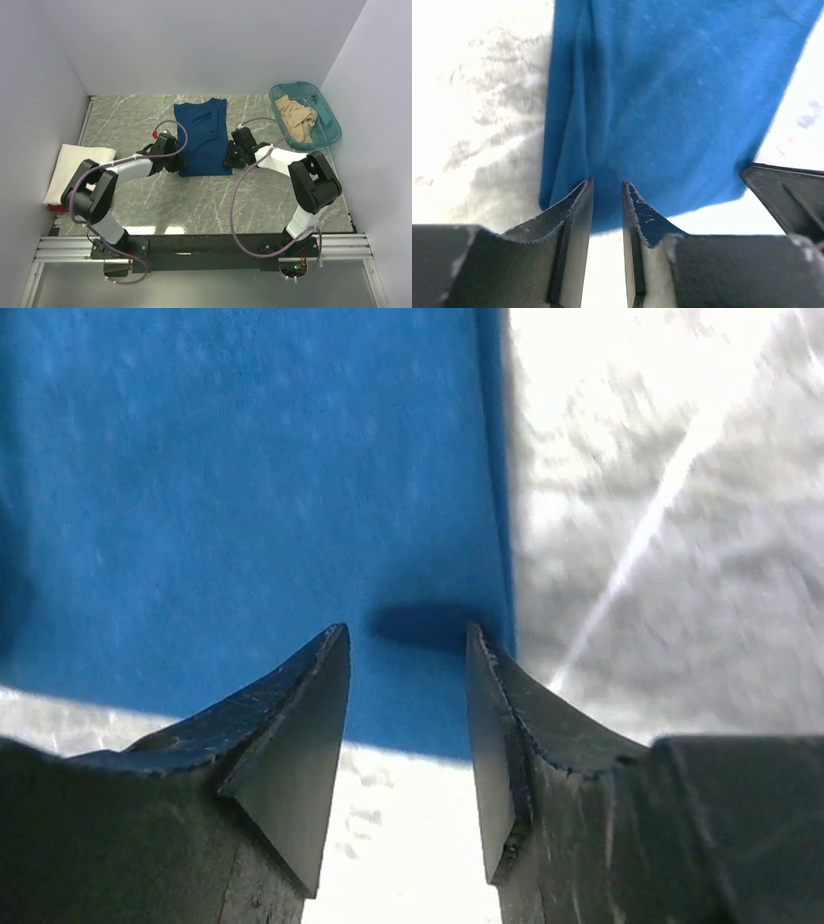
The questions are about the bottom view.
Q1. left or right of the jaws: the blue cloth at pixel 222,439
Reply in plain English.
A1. Should be left.

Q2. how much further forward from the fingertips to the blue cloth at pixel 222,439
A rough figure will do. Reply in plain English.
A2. Something like 5 cm.

